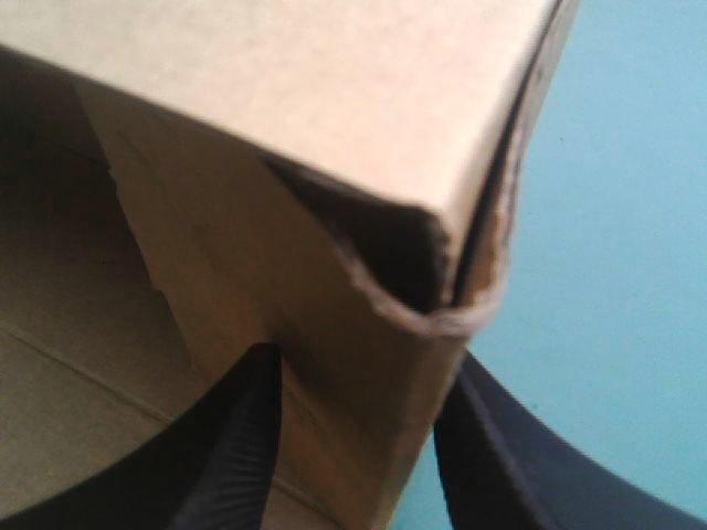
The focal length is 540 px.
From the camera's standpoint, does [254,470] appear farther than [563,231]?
No

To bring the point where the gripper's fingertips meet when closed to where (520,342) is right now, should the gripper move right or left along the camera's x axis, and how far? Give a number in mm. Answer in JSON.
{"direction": "right", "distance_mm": 75}

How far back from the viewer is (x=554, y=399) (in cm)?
23.3

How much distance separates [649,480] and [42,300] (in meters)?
0.264

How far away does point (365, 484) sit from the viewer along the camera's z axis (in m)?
0.145

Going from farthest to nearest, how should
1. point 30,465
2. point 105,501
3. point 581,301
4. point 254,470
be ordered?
point 581,301, point 30,465, point 254,470, point 105,501

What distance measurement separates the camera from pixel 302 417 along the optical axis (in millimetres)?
148

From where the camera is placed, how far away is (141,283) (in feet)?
0.831

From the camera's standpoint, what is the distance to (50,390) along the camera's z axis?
0.222 metres

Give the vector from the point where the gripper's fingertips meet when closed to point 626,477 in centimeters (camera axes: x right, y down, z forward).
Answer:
(10.6, 6.1, 9.3)

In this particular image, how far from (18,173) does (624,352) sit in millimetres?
310

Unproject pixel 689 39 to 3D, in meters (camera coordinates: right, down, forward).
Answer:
(0.240, -0.142, 0.391)

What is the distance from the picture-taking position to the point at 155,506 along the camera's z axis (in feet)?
0.205

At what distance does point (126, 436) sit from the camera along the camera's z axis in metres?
0.213

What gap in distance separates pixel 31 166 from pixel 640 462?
12.51 inches

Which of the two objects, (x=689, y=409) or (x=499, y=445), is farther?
(x=689, y=409)

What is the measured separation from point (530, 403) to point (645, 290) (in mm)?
88

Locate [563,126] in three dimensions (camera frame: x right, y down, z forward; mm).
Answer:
(129, -69, 335)

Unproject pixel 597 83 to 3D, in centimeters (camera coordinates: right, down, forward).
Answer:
(16.0, -10.2, 36.0)

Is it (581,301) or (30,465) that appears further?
(581,301)

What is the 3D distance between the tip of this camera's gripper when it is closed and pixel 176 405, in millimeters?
128

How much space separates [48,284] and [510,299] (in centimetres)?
21.5

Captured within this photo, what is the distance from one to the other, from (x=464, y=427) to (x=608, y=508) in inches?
1.29

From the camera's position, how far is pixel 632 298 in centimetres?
26.4

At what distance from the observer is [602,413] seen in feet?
0.755

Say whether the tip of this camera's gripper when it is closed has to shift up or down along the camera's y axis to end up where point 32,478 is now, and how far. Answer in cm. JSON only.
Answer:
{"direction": "down", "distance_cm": 5.5}

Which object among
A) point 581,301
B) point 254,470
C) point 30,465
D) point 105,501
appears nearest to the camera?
point 105,501
